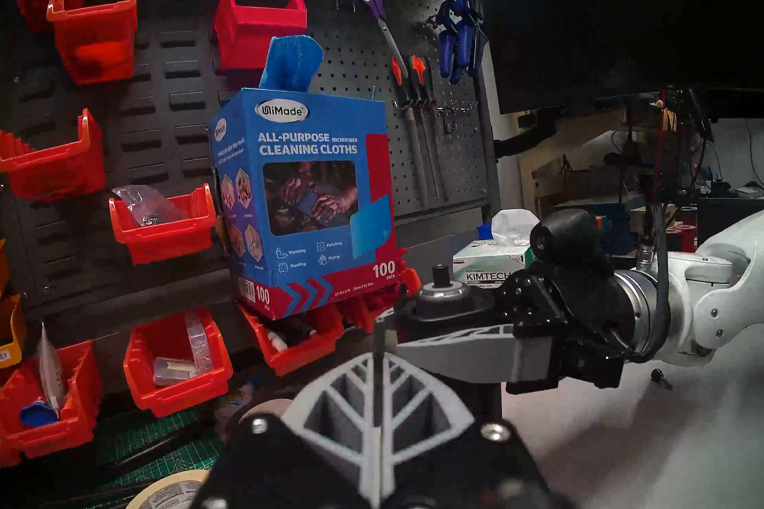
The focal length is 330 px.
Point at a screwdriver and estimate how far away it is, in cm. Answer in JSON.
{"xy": [420, 69], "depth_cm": 65.7}
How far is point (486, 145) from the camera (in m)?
0.817
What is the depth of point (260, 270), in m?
0.361
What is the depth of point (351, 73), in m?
0.606
